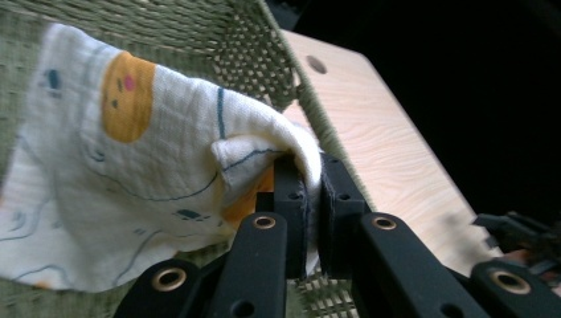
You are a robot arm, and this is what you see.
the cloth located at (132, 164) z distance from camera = 14 centimetres
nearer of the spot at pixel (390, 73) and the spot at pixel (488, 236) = The spot at pixel (488, 236)
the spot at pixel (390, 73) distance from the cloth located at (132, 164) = 160 centimetres
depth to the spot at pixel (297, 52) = 55 centimetres
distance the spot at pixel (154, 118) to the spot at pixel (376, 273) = 10 centimetres
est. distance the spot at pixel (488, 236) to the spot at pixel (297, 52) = 55 centimetres
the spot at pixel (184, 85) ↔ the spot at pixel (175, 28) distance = 25 centimetres
